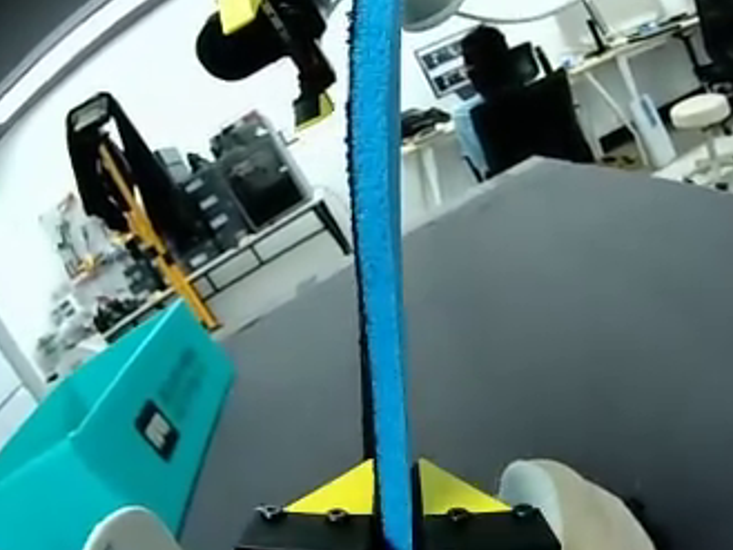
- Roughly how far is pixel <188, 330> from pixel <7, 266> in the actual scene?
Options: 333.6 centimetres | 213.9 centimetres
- 333.6 centimetres
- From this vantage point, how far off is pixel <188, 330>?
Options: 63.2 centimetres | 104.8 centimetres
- 63.2 centimetres
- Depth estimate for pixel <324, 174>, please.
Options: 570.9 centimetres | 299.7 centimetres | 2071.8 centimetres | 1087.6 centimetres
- 299.7 centimetres
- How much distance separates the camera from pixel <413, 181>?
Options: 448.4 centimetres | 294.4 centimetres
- 294.4 centimetres
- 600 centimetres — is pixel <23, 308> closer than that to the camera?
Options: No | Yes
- Yes
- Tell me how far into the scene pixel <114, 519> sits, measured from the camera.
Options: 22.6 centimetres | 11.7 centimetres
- 11.7 centimetres
